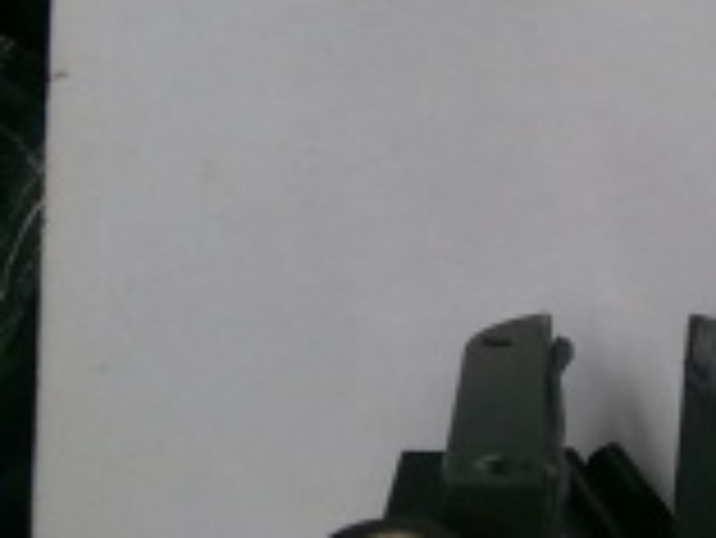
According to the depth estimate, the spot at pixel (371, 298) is 12.7 cm from the camera.
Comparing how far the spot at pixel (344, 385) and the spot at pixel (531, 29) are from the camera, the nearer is the spot at pixel (344, 385).
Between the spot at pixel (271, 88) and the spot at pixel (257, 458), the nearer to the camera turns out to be the spot at pixel (257, 458).
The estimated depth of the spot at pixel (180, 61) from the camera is 15.2 cm.
